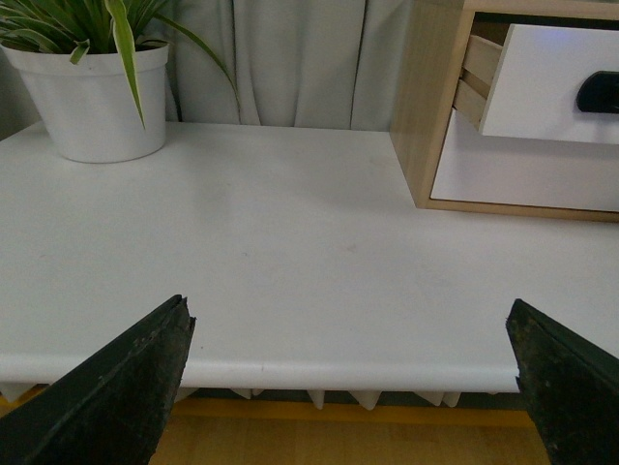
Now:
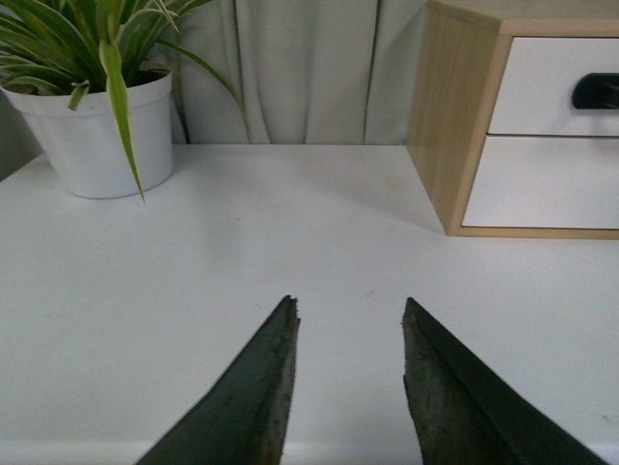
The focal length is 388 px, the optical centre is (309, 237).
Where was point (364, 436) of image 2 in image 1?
[341, 358]
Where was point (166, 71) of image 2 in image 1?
[164, 42]
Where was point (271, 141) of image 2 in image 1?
[261, 123]
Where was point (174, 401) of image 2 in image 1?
hidden
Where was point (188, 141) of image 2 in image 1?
[180, 119]
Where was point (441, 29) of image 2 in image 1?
[424, 16]
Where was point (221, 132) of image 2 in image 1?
[213, 111]
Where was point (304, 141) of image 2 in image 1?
[293, 124]
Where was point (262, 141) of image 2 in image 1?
[253, 123]
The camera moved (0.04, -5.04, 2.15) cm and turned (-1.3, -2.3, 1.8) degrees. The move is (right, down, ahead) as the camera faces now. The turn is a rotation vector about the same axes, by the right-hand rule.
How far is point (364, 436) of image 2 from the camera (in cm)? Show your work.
Same point in image 1: (341, 358)
Lens distortion: small
Without the rotation = (341, 358) rotated by (1.3, 2.3, -1.8) degrees = (360, 348)
Parallax in y = 348 - 436 = -88 px
Pixels from centre = 348 - 237 = 111 px
Depth = (focal length * move down - pixels from centre * move ahead) / parallax = (388 * (-5.04) - 111 * 2.15) / (-88) = (-1955.52 - 238.65) / (-88) = -2194.17 / (-88) = 24.9 cm
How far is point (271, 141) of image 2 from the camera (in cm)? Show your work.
Same point in image 1: (261, 123)
Lens distortion: small
Without the rotation = (261, 123) rotated by (1.3, 2.3, -1.8) degrees = (273, 115)
Parallax in y = 115 - 141 = -26 px
Pixels from centre = 115 - 237 = -122 px
Depth = (focal length * move down - pixels from centre * move ahead) / parallax = (388 * (-5.04) - (-122) * 2.15) / (-26) = (-1955.52 - (-262.3)) / (-26) = -1693.22 / (-26) = 65.1 cm
